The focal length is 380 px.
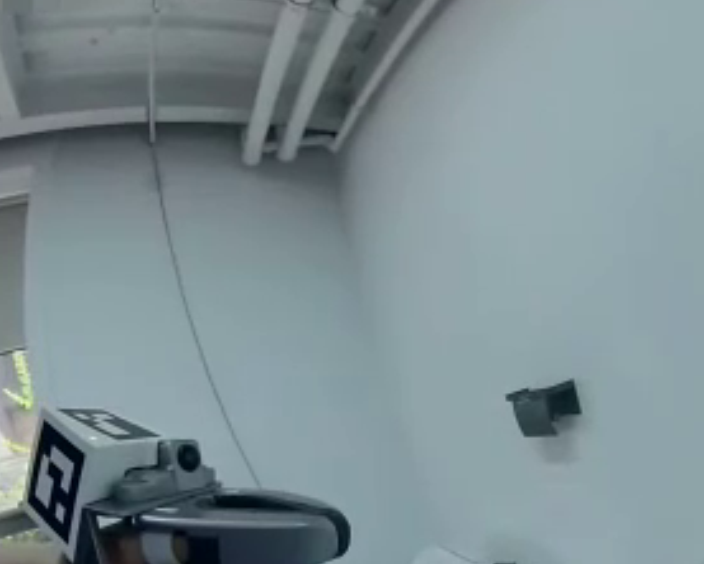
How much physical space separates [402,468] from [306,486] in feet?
1.504

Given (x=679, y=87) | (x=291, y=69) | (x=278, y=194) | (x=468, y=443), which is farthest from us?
(x=278, y=194)

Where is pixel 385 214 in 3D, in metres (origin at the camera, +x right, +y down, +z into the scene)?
(0.135, -0.292, 1.712)

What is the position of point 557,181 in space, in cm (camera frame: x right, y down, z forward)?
(49.2, -27.6, 87.7)

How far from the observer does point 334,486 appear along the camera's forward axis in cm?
157.9

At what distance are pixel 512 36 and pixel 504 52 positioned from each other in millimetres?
50

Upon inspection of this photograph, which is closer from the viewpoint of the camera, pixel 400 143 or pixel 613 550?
pixel 613 550

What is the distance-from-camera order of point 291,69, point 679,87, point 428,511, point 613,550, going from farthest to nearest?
point 291,69
point 428,511
point 613,550
point 679,87

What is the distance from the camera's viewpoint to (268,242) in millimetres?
1942

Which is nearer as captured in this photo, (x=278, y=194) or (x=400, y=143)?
(x=400, y=143)

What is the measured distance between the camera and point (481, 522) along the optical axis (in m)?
1.180

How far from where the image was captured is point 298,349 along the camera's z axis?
178.5cm

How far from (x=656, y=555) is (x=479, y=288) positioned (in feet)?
3.041

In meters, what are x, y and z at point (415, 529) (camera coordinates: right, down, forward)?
(0.235, 1.158, 1.558)

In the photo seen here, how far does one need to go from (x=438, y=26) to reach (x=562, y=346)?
1.250m

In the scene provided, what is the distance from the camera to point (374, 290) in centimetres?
184.0

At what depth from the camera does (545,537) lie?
2.928 feet

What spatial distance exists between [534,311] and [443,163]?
63.7 centimetres

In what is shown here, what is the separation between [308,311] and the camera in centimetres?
186.8

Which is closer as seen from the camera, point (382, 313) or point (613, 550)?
point (613, 550)

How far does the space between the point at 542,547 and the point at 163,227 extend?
201.2 centimetres

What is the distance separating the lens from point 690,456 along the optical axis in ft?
1.707

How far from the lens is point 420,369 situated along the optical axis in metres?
1.498
